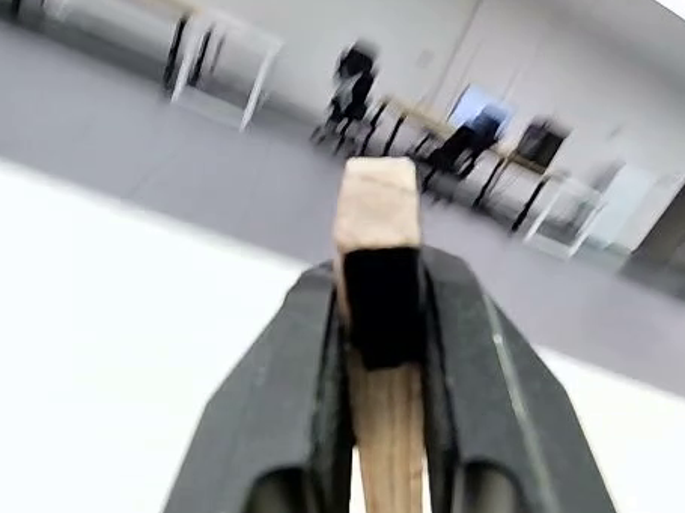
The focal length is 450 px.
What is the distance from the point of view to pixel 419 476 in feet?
0.292

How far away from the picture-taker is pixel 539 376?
6.1cm

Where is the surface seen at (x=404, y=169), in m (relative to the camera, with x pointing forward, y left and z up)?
(0.086, -0.012, 0.017)

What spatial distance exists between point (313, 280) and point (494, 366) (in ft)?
0.120

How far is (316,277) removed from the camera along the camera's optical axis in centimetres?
8.6

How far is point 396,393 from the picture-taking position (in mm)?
78

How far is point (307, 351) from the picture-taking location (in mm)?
66

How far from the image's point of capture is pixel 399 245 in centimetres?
6.6

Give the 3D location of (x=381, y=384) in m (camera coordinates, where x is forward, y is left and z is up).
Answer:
(0.077, -0.007, -0.022)

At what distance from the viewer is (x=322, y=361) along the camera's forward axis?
65mm

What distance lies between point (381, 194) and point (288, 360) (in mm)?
31

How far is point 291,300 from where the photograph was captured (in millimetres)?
79

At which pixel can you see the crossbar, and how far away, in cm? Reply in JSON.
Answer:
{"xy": [383, 315], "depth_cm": 7.0}
